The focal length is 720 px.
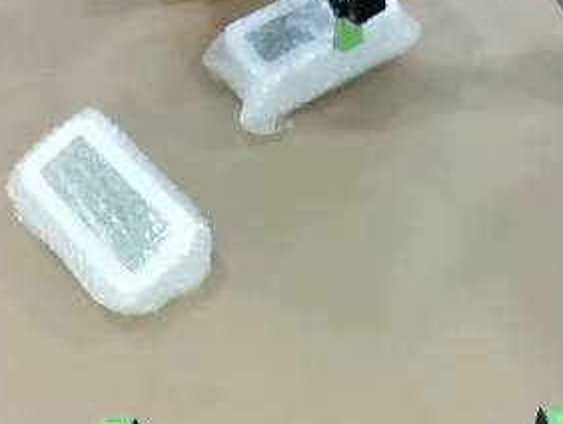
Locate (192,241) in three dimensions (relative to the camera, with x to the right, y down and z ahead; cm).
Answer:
(-5.8, 1.9, 47.1)

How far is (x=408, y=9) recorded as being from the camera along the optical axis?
0.652 m

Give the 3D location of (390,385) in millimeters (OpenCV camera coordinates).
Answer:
(69, 110, 453)

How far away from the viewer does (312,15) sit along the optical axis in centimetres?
57.8

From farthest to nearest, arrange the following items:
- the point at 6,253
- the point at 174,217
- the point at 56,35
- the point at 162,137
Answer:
the point at 56,35 → the point at 162,137 → the point at 6,253 → the point at 174,217

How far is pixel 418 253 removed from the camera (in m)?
0.507

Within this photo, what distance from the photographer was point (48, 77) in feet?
2.145

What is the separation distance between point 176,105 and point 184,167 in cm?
6.9

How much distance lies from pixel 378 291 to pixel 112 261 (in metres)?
0.179

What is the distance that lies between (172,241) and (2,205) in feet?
0.632

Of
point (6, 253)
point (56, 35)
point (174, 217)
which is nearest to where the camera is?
point (174, 217)

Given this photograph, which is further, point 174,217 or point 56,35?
point 56,35

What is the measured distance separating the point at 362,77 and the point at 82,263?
0.938 ft

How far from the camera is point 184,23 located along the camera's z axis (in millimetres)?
674

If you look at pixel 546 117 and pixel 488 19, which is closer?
pixel 546 117

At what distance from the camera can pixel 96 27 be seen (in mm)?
687

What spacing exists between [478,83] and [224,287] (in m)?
0.274

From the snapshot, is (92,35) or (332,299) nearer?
(332,299)

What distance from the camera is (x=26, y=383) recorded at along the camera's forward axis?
18.94 inches

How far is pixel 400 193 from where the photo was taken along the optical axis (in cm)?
53.7

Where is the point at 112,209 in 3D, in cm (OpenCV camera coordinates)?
(-11.3, -0.2, 48.1)

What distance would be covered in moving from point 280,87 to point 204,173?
0.089 m

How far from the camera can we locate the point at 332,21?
57.2 centimetres
